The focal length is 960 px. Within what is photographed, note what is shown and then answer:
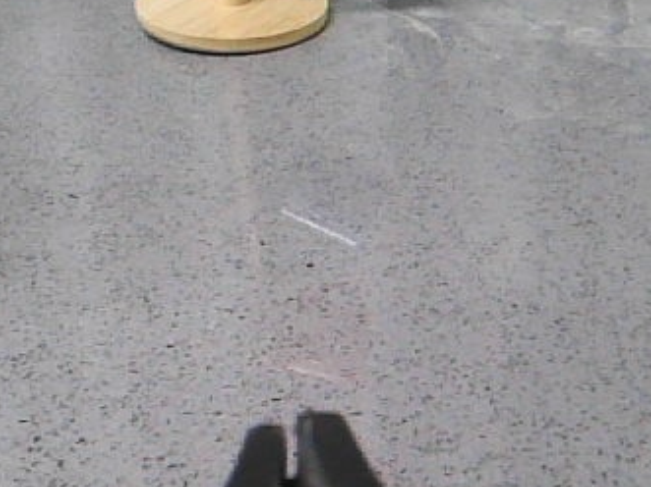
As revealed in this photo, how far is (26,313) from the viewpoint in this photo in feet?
1.188

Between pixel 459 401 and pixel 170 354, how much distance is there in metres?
0.102

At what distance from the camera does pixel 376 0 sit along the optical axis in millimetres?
656

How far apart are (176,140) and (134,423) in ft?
0.669

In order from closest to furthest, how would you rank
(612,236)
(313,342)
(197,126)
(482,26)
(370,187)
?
(313,342) → (612,236) → (370,187) → (197,126) → (482,26)

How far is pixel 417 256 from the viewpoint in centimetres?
39.2

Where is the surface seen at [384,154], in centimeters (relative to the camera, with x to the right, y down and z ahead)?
(2.9, -4.4, 46.8)

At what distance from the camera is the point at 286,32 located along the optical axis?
57.8 cm

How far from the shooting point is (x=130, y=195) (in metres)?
0.436

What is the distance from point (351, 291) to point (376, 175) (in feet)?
0.308

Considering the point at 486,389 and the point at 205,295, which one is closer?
the point at 486,389

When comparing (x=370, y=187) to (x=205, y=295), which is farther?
(x=370, y=187)

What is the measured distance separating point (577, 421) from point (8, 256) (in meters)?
0.233

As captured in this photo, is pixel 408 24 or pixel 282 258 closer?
pixel 282 258

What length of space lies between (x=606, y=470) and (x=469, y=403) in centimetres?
4.7

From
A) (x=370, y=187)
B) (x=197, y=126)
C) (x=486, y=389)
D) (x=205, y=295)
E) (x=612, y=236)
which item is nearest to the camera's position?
(x=486, y=389)

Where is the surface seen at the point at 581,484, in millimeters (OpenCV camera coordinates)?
(76, 71, 289)

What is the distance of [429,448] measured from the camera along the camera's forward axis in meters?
0.302

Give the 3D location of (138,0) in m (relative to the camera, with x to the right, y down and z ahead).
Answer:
(-0.120, -0.157, 0.617)

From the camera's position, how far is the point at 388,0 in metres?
0.656

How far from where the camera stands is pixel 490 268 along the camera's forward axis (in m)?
0.385

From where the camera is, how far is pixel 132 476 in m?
0.293

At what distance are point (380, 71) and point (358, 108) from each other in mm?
50
